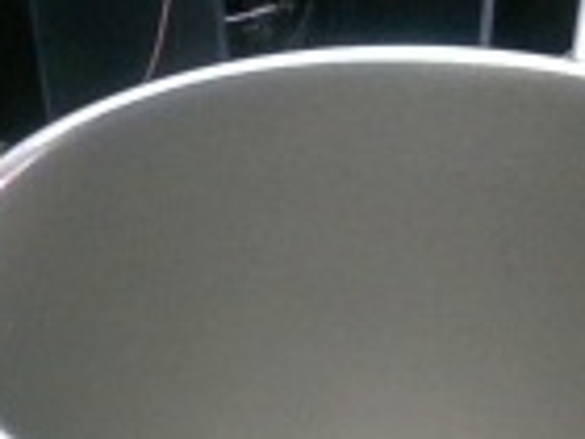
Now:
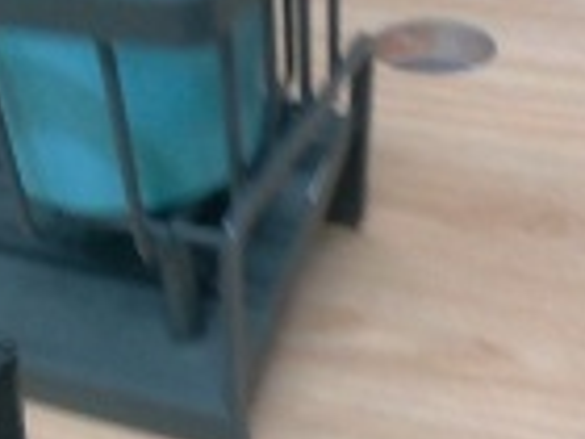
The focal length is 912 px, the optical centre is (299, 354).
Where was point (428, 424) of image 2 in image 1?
out of view
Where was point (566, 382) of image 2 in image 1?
out of view
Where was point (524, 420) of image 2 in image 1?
out of view
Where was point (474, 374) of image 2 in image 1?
out of view
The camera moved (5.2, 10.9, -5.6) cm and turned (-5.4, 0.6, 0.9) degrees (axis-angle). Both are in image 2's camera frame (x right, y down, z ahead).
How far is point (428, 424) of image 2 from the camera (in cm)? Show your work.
Same point in image 1: out of view, so can't triangulate
Estimated depth ≈ 20.7 cm
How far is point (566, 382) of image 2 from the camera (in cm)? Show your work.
Same point in image 1: out of view, so can't triangulate
Estimated depth ≈ 21.5 cm
